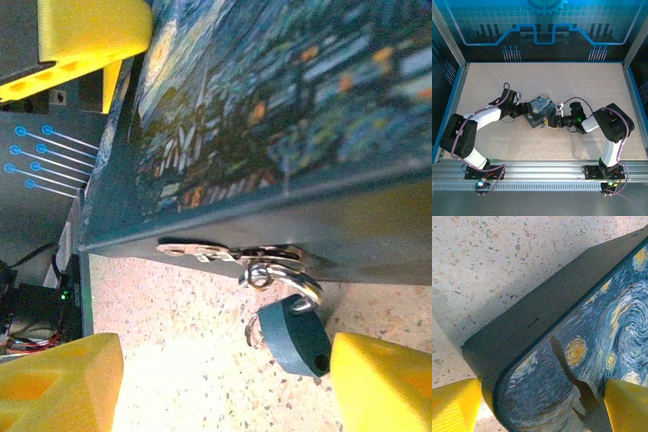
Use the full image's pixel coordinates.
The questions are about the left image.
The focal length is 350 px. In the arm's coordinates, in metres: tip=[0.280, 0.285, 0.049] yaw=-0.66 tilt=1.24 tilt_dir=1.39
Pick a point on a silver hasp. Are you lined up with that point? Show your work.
Silver hasp: at (219, 252)
Where the gripper would land if lowered vertically: (294, 359)
Offset right in the picture ≈ 0.023 m, ignoring height (the point only appears left of the landing spot because of the viewpoint)
Offset up in the picture ≈ 0.015 m
Picture right, in the arm's axes = (cos(yaw), sin(yaw)) = (cos(-0.66), sin(-0.66)) = (0.790, -0.613)
Picture up, in the arm's axes = (-sin(yaw), cos(yaw)) = (0.613, 0.790)
Move = offset right × picture right + offset up × picture up = 0.023 × (0.790, -0.613) + 0.015 × (0.613, 0.790) = (0.027, -0.002) m
New position = tip + move = (0.280, 0.285) + (0.027, -0.002) = (0.307, 0.283) m
Distance to move = √(0.027² + (-0.002)²) = 0.027 m
Lined up (within 0.02 m)? 0.027 ≥ 0.02, so no
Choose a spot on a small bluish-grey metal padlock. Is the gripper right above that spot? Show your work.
Small bluish-grey metal padlock: at (293, 339)
Where the gripper would land if lowered vertically: (294, 359)
Offset right in the picture ≈ 0.001 m
Offset up in the picture ≈ 0.005 m
Picture right, in the arm's axes = (cos(yaw), sin(yaw)) = (cos(-0.66), sin(-0.66)) = (0.790, -0.613)
Picture up, in the arm's axes = (-sin(yaw), cos(yaw)) = (0.613, 0.790)
Move = offset right × picture right + offset up × picture up = 0.001 × (0.790, -0.613) + 0.005 × (0.613, 0.790) = (0.004, 0.003) m
New position = tip + move = (0.280, 0.285) + (0.004, 0.003) = (0.284, 0.288) m
Distance to move = √(0.004² + 0.003²) = 0.005 m
Lined up (within 0.02 m)? 0.005 < 0.02, so yes
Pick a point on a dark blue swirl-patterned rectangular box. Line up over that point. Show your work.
Dark blue swirl-patterned rectangular box: at (310, 99)
Where the gripper would land if lowered vertically: (294, 359)
Offset right in the picture ≈ 0.062 m
Offset up in the picture ≈ 0.015 m
Picture right, in the arm's axes = (cos(yaw), sin(yaw)) = (cos(-0.66), sin(-0.66)) = (0.790, -0.613)
Picture up, in the arm's axes = (-sin(yaw), cos(yaw)) = (0.613, 0.790)
Move = offset right × picture right + offset up × picture up = 0.062 × (0.790, -0.613) + 0.015 × (0.613, 0.790) = (0.058, -0.026) m
New position = tip + move = (0.280, 0.285) + (0.058, -0.026) = (0.338, 0.259) m
Distance to move = √(0.058² + (-0.026)²) = 0.064 m
Lined up before the move (within 0.02 m)? 0.064 ≥ 0.02, so no
